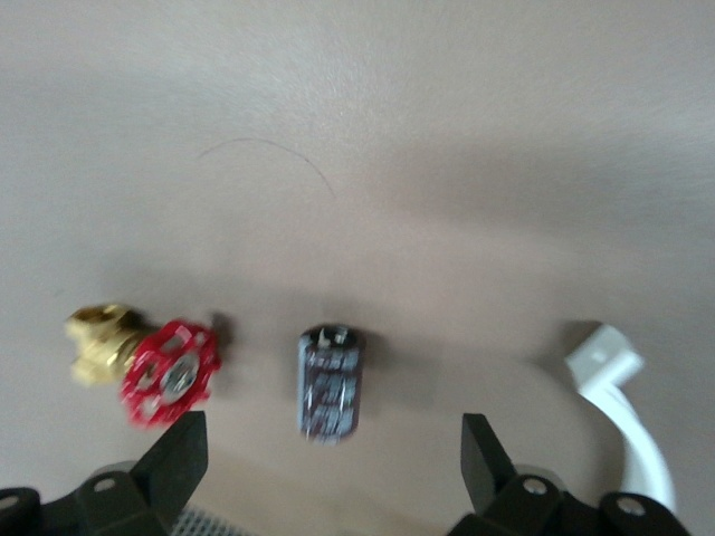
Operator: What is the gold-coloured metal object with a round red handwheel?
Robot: A brass valve.
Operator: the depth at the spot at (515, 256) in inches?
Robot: 7.2 inches
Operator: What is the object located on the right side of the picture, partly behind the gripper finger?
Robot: It is a curved white object resembling a handle or hook.
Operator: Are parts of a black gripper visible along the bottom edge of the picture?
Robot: Yes, they are visible.
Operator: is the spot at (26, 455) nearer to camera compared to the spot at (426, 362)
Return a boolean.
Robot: false
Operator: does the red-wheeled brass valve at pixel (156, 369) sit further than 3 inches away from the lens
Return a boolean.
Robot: true
